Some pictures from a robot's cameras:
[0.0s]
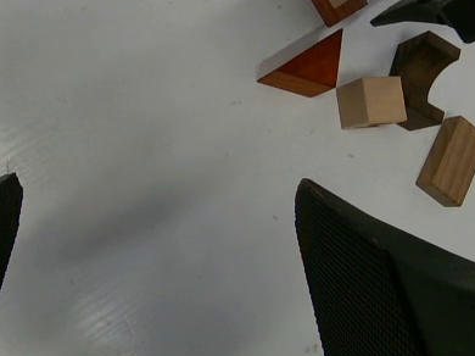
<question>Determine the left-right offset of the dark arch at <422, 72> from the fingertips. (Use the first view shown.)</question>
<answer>Right 180 mm.</answer>
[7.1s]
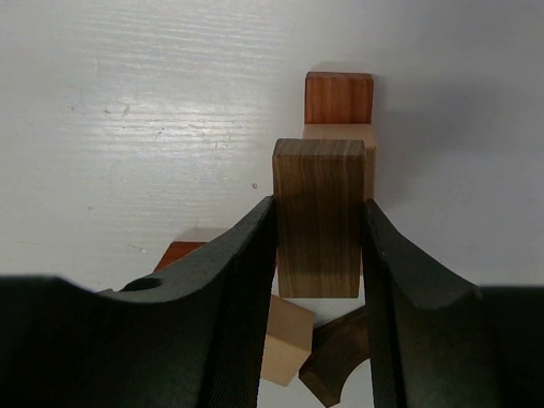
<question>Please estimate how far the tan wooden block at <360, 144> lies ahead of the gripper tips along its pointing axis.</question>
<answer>9 mm.</answer>
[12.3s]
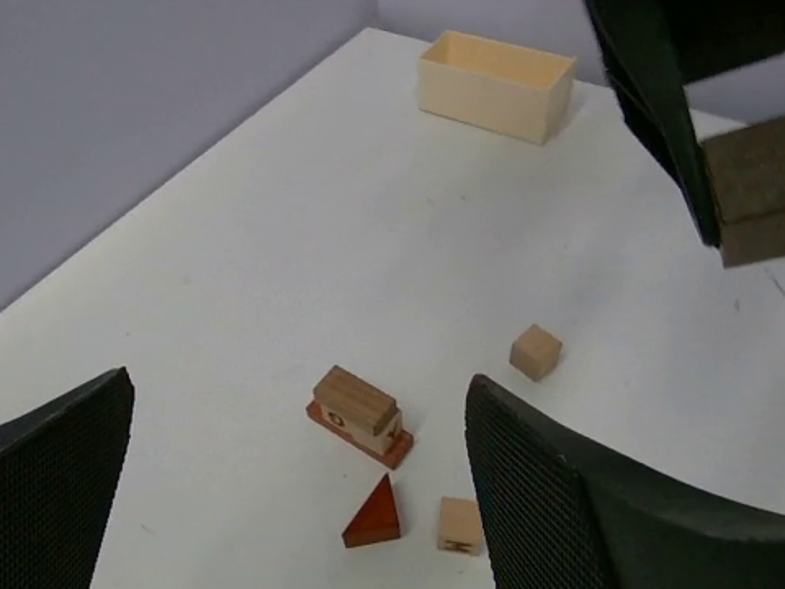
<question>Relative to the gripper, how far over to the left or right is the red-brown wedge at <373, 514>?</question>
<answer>Right 43 mm.</answer>
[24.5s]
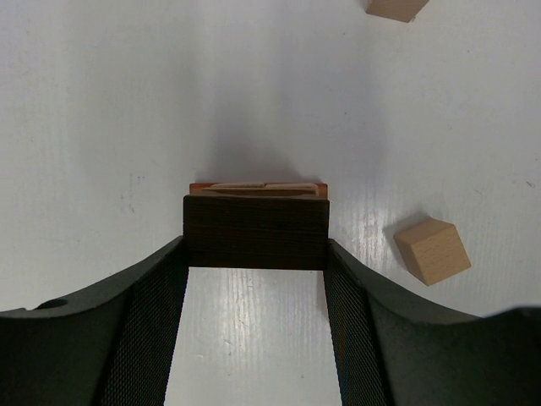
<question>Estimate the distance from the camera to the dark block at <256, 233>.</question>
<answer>132 mm.</answer>
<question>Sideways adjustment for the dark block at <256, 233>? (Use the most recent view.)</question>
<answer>Right 1 mm.</answer>
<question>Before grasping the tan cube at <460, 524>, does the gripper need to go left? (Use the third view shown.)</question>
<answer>Nope.</answer>
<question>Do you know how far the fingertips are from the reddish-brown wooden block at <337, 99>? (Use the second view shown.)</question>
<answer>53 mm.</answer>
